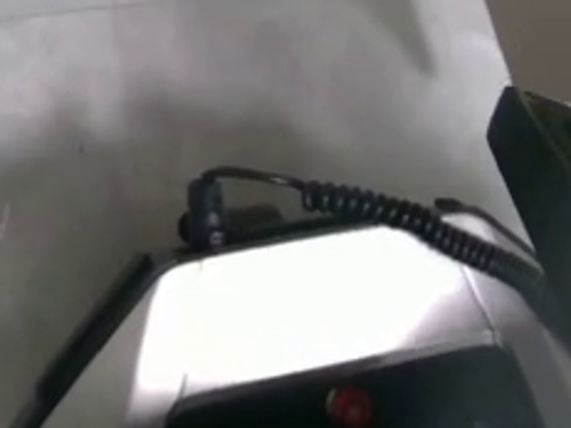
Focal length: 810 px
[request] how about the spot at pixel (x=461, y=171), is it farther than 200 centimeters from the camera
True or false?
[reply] false
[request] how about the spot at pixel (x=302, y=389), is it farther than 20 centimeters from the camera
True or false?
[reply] true
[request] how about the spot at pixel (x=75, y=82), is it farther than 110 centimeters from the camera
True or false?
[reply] false
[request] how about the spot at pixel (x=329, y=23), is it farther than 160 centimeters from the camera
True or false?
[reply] false
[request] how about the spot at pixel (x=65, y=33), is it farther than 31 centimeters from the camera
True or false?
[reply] true
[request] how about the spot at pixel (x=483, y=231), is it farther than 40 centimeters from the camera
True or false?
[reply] true
